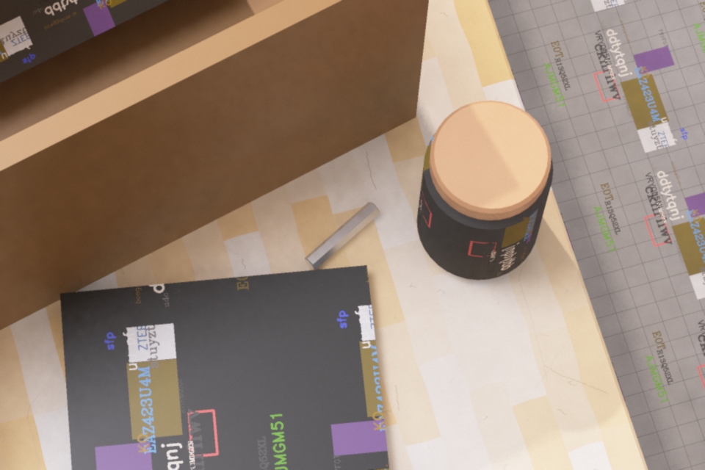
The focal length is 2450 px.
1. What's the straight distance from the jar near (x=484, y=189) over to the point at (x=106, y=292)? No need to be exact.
0.2 m
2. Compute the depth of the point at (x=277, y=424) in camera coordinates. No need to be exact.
1.4 m
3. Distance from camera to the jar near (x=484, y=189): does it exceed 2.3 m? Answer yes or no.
No
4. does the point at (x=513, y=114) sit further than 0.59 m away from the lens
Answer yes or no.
Yes
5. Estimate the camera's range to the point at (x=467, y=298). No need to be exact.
1.4 m
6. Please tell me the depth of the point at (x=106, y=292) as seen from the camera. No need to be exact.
1.4 m
